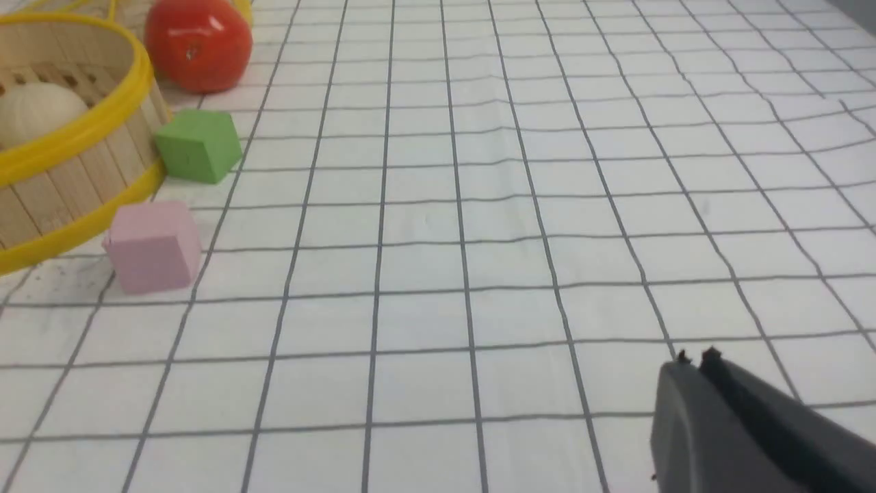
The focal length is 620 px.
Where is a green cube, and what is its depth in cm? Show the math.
Position in the image: (196, 141)
Endpoints: (194, 180), (202, 110)
Span in the image = sqrt((202 - 194)**2 + (180 - 110)**2) = 70 px
Real span ~ 4.6 cm
Depth = focal length * real span / span in the image = 620 * 4.6 / 70 = 40.7 cm
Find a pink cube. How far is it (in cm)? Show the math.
Position in the image: (153, 240)
Endpoints: (108, 253), (199, 240)
Span in the image = sqrt((199 - 108)**2 + (253 - 240)**2) = 92 px
Real span ~ 4.6 cm
Depth = focal length * real span / span in the image = 620 * 4.6 / 92 = 31.0 cm
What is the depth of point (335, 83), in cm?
50.8
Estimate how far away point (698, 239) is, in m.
0.36
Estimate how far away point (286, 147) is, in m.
0.44
